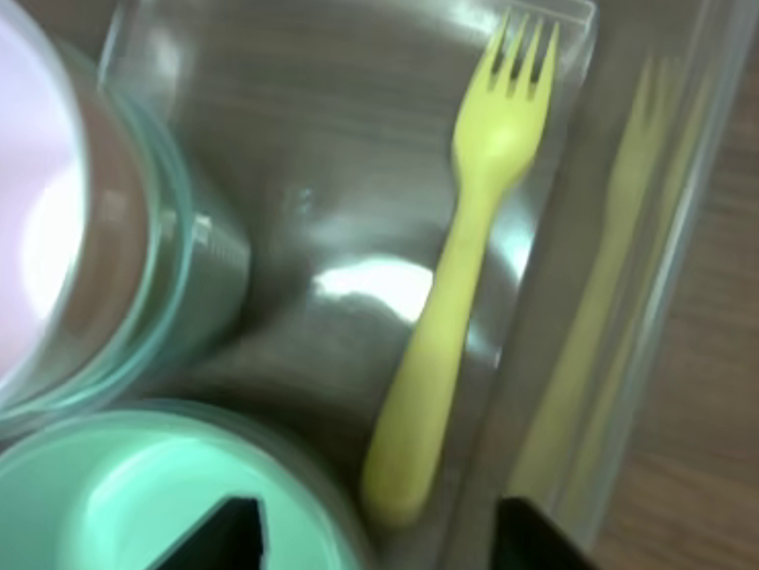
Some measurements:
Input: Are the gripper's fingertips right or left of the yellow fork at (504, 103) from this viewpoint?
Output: left
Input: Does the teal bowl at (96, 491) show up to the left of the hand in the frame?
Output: yes
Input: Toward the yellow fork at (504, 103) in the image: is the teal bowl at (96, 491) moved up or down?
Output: up
